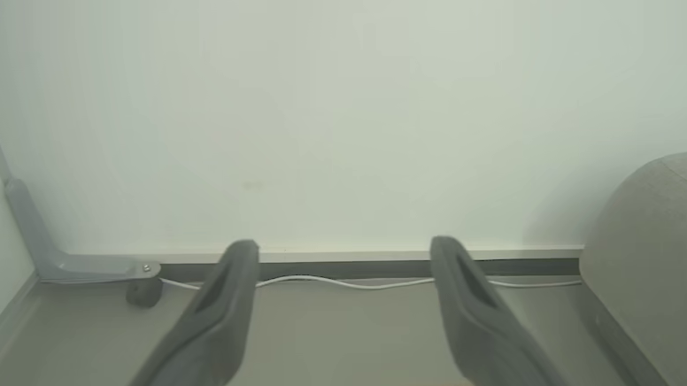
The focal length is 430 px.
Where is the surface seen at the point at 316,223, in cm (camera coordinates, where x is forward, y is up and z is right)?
(84.9, -6.0, -5.0)

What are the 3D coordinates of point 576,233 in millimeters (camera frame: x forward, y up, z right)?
(900, -85, 497)

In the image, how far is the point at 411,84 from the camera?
716 millimetres

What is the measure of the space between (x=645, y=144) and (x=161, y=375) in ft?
3.108

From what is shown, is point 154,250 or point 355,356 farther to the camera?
point 154,250

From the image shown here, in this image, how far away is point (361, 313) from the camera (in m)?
0.822

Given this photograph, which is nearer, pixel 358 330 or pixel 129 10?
pixel 129 10

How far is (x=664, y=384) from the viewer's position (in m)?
0.562

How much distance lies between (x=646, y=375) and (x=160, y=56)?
2.863 ft

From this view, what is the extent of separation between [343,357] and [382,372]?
7.0 centimetres

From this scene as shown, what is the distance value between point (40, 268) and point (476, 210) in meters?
0.831

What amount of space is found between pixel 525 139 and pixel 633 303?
32.2cm

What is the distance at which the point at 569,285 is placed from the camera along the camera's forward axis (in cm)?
91.0

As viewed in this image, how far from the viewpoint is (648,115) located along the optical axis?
763mm

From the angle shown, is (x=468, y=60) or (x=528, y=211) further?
(x=528, y=211)

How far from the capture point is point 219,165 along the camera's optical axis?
0.772 metres

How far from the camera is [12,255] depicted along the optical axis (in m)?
0.735

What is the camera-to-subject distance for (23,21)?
2.075 ft

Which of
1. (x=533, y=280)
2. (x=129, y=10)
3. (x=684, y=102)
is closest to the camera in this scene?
(x=129, y=10)

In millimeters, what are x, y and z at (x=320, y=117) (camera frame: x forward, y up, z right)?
(737, 126, -37)

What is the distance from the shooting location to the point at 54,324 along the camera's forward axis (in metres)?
0.778

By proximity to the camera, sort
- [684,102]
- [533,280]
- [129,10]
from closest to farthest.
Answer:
[129,10], [684,102], [533,280]

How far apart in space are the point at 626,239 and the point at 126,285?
2.981 ft
